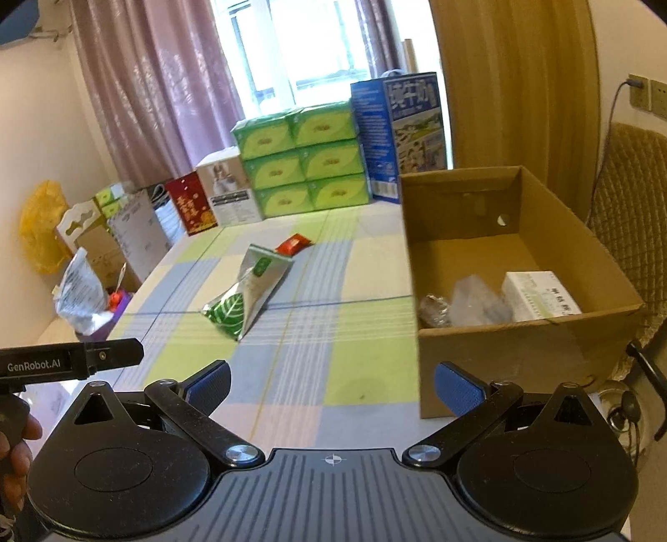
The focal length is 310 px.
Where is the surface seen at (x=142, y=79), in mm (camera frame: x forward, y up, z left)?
(1238, 1197, 1085)

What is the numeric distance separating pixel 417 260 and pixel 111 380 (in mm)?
564

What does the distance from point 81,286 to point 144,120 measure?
1.081 meters

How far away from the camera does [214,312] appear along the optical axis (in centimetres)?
46.2

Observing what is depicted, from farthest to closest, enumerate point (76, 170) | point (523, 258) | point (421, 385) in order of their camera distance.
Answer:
point (76, 170), point (523, 258), point (421, 385)

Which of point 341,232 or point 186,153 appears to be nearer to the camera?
point 341,232

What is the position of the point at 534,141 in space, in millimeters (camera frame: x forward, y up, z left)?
(653, 401, -552)

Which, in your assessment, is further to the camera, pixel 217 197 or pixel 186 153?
pixel 186 153

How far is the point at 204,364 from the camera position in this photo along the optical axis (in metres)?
0.423

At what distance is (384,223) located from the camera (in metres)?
0.620

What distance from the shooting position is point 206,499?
4.3 cm

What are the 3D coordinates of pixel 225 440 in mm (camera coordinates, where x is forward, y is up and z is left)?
(61, -34, 24)

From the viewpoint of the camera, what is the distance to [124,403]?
0.239 feet

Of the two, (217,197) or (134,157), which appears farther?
(134,157)

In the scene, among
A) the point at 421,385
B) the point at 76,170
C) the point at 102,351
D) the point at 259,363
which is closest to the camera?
the point at 102,351

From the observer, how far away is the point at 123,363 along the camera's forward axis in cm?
16.8

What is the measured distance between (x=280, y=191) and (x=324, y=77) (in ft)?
4.051

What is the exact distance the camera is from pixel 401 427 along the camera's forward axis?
292 millimetres

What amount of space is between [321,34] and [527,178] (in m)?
1.559

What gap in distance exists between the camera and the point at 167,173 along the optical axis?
1.648 meters

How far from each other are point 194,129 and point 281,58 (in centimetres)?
63.3

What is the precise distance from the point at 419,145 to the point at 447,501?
0.719m

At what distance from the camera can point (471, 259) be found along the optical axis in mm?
469
